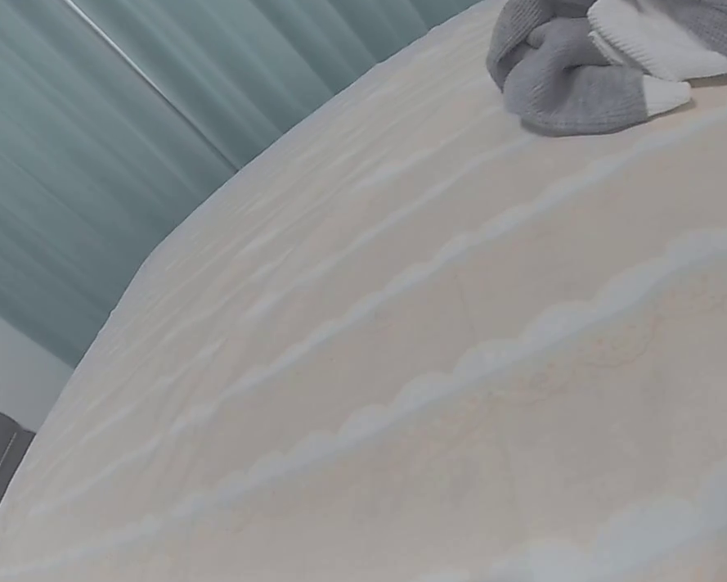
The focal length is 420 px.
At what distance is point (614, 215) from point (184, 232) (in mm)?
1114

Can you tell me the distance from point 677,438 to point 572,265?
81 mm

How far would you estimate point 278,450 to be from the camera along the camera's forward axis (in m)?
0.19

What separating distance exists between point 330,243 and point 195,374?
0.15 m

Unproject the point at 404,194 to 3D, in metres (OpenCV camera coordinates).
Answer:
(0.028, -0.067, 0.299)

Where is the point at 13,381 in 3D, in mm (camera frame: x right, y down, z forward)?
(-1892, 374, 1870)

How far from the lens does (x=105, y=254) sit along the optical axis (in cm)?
176.5

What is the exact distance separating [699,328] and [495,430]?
0.07m

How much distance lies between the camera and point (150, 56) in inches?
50.90

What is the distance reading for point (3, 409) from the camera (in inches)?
69.14

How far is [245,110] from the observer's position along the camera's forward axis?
1.41 meters

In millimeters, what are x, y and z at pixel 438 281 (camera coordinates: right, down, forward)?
(35, -5, 201)

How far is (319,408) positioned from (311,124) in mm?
870

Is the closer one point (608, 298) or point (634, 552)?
point (634, 552)

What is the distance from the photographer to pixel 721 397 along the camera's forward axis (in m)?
0.09

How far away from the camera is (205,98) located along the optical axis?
138.3cm

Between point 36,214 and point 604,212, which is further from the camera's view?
point 36,214

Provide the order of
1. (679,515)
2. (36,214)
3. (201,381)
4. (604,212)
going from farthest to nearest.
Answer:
(36,214) → (201,381) → (604,212) → (679,515)

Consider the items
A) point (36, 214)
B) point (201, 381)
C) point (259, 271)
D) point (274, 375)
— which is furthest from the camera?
point (36, 214)

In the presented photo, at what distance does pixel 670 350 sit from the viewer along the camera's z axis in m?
0.11

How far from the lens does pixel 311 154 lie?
2.092 ft

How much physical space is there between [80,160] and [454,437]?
73.58 inches

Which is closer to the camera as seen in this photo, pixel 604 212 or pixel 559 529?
pixel 559 529
